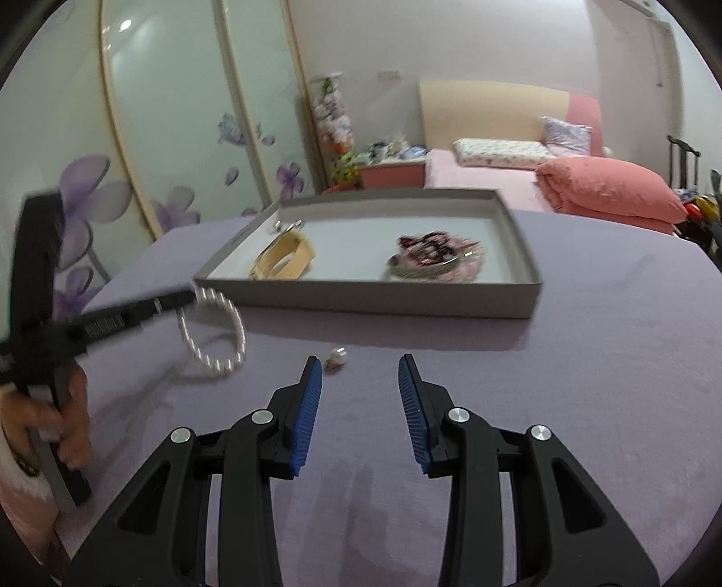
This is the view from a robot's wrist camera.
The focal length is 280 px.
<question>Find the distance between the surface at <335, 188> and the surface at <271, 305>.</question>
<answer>196cm.</answer>
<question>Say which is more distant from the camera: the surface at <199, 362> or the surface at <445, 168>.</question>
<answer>The surface at <445, 168>.</answer>
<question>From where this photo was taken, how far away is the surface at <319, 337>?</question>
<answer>21cm.</answer>
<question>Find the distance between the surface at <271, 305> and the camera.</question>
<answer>25cm.</answer>
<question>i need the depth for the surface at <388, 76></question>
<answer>162cm.</answer>
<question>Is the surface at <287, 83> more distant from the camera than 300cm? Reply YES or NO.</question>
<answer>NO.</answer>
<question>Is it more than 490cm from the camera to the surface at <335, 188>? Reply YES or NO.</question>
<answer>NO.</answer>
